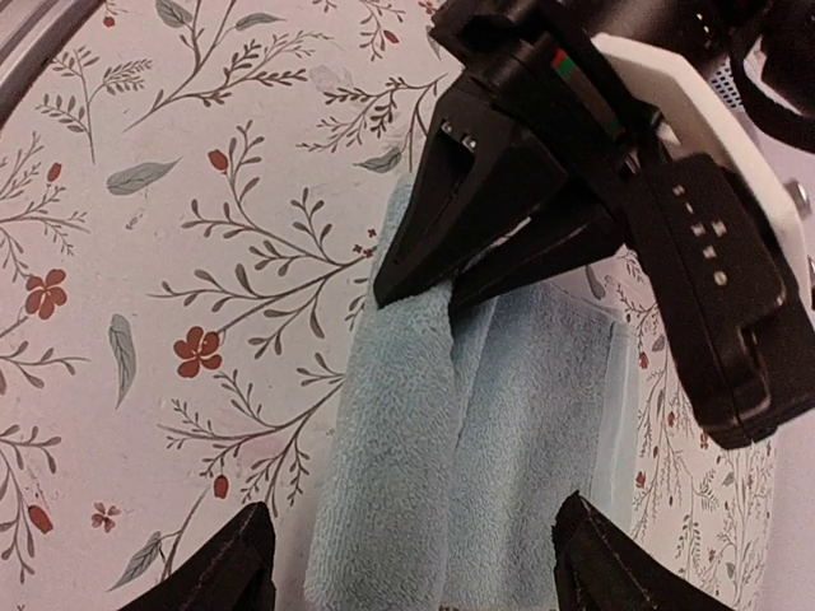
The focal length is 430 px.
- the towel @ 471,416 side relative to gripper (left/right): Right
- gripper advance needed to reach the towel @ 471,416: 7.6cm
